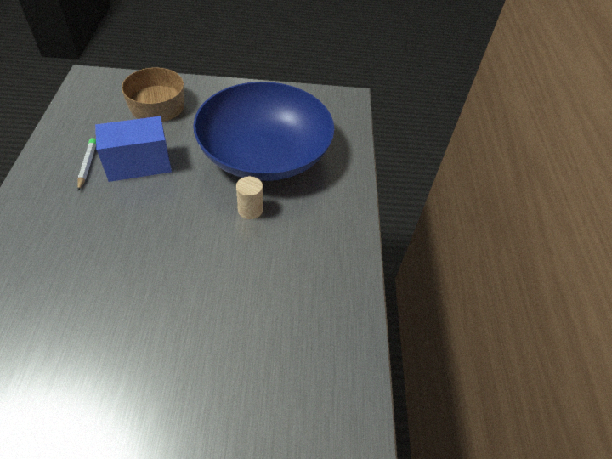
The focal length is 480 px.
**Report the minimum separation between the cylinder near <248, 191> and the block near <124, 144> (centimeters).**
11.4 cm.

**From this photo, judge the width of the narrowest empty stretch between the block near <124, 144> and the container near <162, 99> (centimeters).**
5.6 cm.

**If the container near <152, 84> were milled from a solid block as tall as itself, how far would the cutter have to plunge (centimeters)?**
3.1 cm.

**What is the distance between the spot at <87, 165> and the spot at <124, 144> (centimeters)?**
8.1 cm.

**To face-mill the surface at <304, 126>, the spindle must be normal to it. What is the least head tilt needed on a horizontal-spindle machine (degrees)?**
53 deg.

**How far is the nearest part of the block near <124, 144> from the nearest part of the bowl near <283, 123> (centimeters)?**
3.9 cm.

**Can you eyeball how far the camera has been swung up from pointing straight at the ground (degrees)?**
38 deg.

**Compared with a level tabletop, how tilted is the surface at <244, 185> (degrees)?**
0 deg.

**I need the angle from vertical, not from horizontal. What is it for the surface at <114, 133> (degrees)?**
90 deg.

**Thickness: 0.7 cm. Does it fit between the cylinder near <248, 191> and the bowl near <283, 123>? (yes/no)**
No.

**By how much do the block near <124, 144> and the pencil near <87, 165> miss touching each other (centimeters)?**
1.7 cm.

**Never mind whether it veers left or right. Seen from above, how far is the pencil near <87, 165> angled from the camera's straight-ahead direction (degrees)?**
8 deg.

